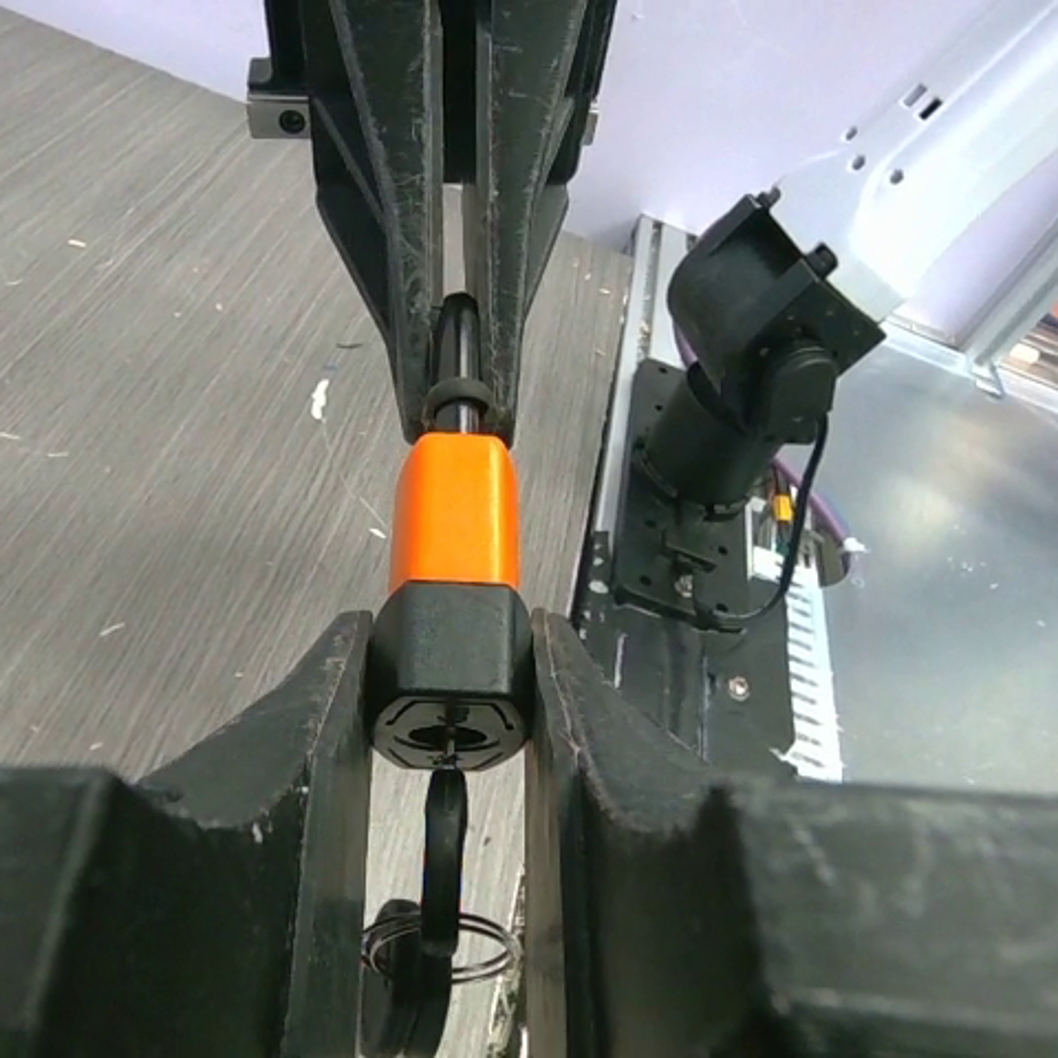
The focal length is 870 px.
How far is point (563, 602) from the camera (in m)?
0.406
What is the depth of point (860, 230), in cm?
34.4
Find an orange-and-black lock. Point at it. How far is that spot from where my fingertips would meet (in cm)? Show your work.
Where the fingertips would meet: at (441, 631), depth ≈ 14.9 cm
Orange-and-black lock: at (450, 684), depth ≈ 11.0 cm
Forward = object depth - fingertip depth = 11.0 - 14.9 = -3.9 cm
Right of the fingertips ≈ 0.2 cm
Down from the fingertips ≈ 0.2 cm
Distance = √(forward² + right² + down²) = √((-3.9)² + 0.2² + 0.2²) = 3.9 cm
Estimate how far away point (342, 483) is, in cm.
41.5
